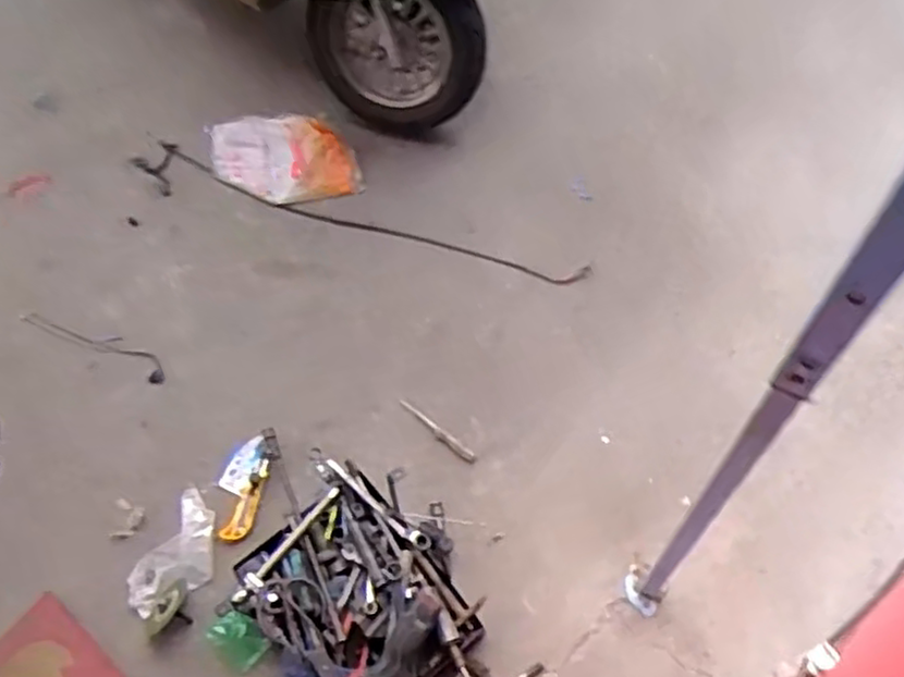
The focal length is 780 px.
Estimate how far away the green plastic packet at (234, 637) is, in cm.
120.2
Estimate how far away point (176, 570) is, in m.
1.242
